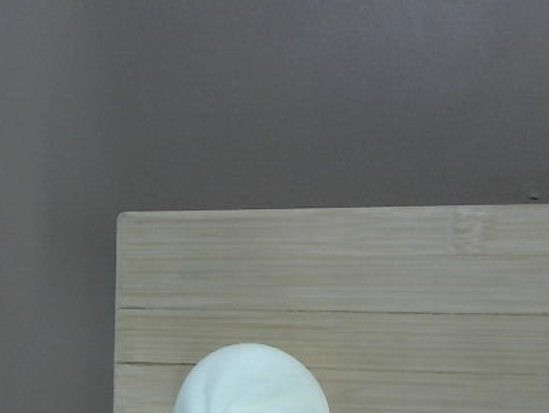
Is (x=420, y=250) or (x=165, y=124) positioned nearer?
(x=420, y=250)

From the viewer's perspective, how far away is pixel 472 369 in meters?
0.244

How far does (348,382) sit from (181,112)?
0.139 metres

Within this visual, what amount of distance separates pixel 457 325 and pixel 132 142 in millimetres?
161

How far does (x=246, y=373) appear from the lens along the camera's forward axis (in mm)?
225

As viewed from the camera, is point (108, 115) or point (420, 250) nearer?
point (420, 250)

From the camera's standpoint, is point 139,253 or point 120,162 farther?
point 120,162

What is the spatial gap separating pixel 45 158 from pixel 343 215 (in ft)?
0.467

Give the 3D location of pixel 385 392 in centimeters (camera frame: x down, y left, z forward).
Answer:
(7.3, -4.4, 24.6)

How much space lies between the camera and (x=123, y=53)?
29.1 centimetres

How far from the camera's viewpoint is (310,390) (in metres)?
0.230

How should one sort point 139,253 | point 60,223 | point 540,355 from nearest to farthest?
point 540,355, point 139,253, point 60,223

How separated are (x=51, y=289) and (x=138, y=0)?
5.52 inches

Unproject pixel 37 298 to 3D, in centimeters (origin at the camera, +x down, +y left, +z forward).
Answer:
(4.3, 11.0, 28.2)

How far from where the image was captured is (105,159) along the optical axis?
28.6 centimetres

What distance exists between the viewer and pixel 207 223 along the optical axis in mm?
262

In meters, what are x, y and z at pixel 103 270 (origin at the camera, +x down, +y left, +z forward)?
(0.029, 0.078, 0.280)

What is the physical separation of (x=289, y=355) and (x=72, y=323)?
0.348 ft

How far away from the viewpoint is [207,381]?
0.226 m

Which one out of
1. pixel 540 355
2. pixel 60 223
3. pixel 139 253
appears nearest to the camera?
pixel 540 355

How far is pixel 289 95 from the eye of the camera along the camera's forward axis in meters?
0.281

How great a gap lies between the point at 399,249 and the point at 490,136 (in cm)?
6.3

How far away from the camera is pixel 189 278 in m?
0.260
